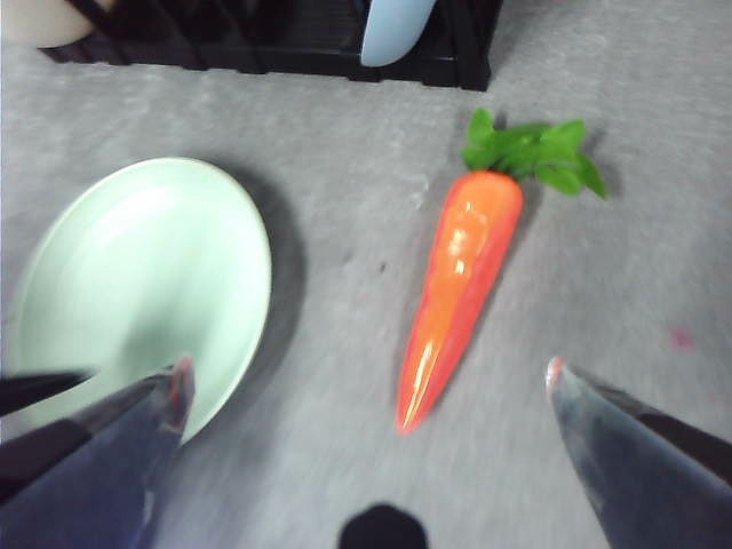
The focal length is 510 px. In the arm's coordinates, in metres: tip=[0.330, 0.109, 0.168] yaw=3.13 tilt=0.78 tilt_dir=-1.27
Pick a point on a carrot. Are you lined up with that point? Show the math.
Carrot: pixel (460, 287)
Going straight down, the gripper lands at: (457, 421)
Error right in the image ≈ 0.009 m
Error up in the image ≈ 0.061 m
Image right, in the arm's axes = (cos(yaw), sin(yaw)) = (cos(3.13), sin(3.13)) = (-1.000, 0.012)
Image up, in the arm's axes = (-sin(yaw), cos(yaw)) = (-0.012, -1.000)
Move = error right · image right + error up · image up = 0.009 · (-1.000, 0.012) + 0.061 · (-0.012, -1.000) = (-0.010, -0.061) m
New position = tip + move = (0.330, 0.109) + (-0.010, -0.061) = (0.320, 0.048) m
Length of the move = √((-0.010)² + (-0.061)²) = 0.062 m
Lined up (within 0.02 m)? 0.062 ≥ 0.02, so no
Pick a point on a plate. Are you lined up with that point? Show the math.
Plate: pixel (138, 287)
Going straight down, the gripper lands at: (457, 421)
Error right in the image ≈ -0.216 m
Error up in the image ≈ 0.093 m
Image right, in the arm's axes = (cos(yaw), sin(yaw)) = (cos(3.13), sin(3.13)) = (-1.000, 0.012)
Image up, in the arm's axes = (-sin(yaw), cos(yaw)) = (-0.012, -1.000)
Move = error right · image right + error up · image up = -0.216 · (-1.000, 0.012) + 0.093 · (-0.012, -1.000) = (0.215, -0.096) m
New position = tip + move = (0.330, 0.109) + (0.215, -0.096) = (0.545, 0.013) m
Length of the move = √(0.215² + (-0.096)²) = 0.235 m
Lined up (within 0.02 m)? 0.235 ≥ 0.02, so no
